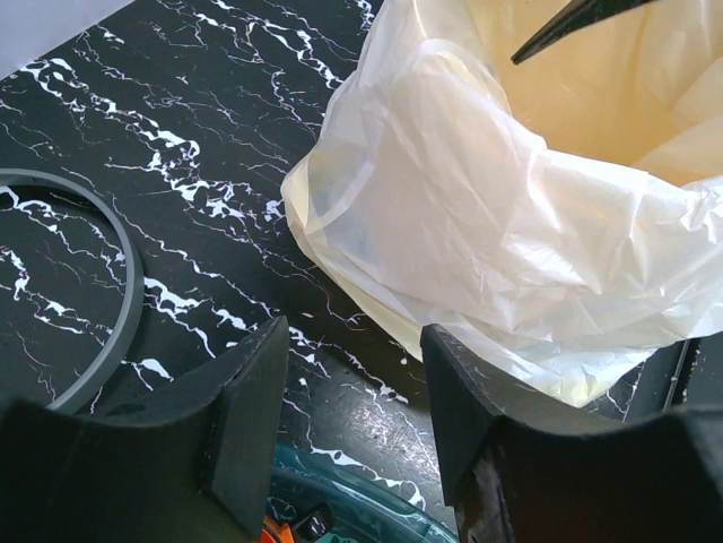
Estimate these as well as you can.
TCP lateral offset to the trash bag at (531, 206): Right 7.4cm.
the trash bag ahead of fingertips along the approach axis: 6.3cm.
